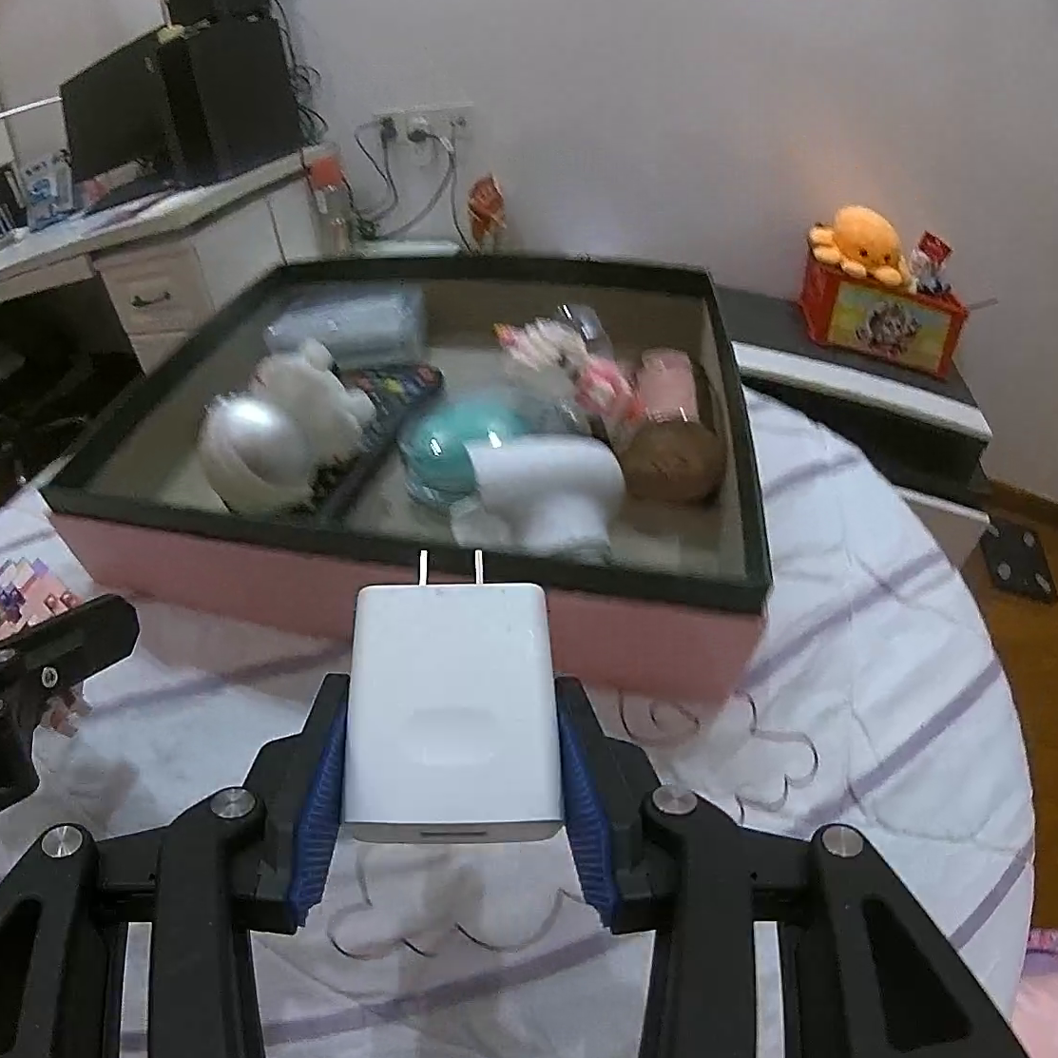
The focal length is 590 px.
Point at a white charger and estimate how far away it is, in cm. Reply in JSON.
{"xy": [451, 686], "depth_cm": 10.7}
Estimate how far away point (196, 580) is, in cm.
21.0
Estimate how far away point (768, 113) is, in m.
0.783
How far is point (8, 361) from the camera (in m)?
1.359
